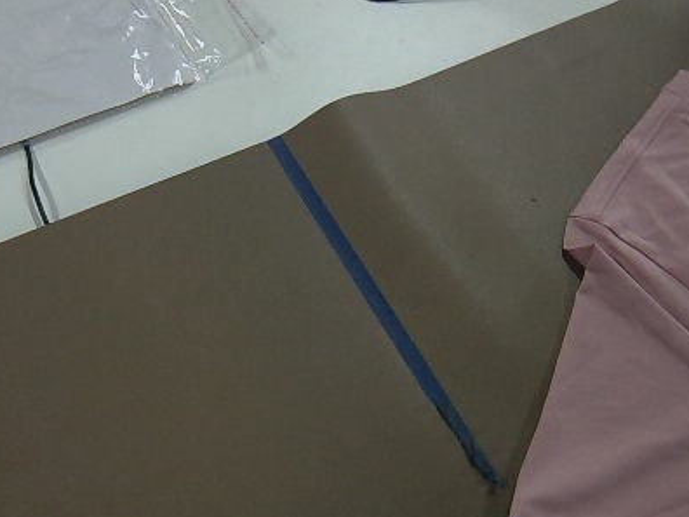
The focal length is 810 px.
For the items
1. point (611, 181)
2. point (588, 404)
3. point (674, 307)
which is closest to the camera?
point (588, 404)

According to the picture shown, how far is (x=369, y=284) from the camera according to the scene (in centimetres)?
46.2

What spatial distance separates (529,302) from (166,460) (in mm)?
218

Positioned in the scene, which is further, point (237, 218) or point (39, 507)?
point (237, 218)

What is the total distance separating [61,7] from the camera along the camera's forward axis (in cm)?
71.1

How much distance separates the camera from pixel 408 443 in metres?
0.41

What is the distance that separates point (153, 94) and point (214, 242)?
0.803ft

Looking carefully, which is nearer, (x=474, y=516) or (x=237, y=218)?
(x=474, y=516)

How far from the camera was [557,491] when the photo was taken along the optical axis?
0.40m

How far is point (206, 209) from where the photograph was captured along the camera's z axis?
48.5 centimetres

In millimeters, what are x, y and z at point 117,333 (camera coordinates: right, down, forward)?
(-124, 41, 439)

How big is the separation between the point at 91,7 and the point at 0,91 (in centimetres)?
11.4

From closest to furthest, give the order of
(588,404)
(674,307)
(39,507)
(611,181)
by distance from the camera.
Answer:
(39,507), (588,404), (674,307), (611,181)

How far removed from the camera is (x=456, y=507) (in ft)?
1.30

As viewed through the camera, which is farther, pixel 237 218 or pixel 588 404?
pixel 237 218

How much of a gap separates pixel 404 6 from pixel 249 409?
45.4 cm

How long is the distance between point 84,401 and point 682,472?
0.31m

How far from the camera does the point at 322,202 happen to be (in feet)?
1.61

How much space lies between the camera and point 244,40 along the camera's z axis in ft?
2.32

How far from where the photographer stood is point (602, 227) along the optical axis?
48.4 cm

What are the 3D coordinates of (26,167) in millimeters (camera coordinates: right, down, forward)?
(-243, -69, 624)

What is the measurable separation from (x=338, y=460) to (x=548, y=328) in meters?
0.14

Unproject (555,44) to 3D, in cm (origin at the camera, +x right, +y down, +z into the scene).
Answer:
(14.6, -14.7, 56.9)
